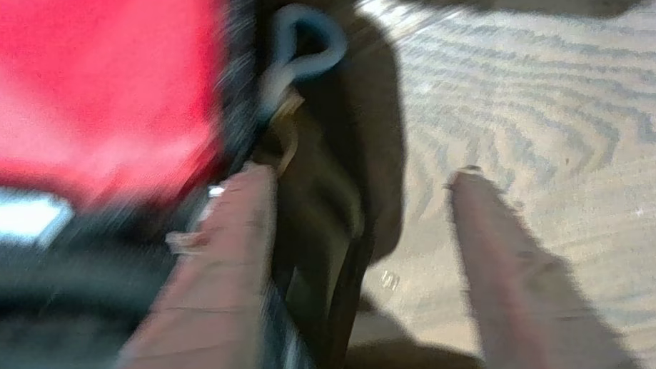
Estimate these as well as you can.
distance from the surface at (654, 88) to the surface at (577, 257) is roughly 4.9 in
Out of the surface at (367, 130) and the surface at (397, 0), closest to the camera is the surface at (397, 0).
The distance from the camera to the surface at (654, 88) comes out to 9.5 in.
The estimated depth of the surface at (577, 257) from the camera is 12.5 in.
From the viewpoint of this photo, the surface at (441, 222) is 12.7 in away.
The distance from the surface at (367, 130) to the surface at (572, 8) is 4.8 in.
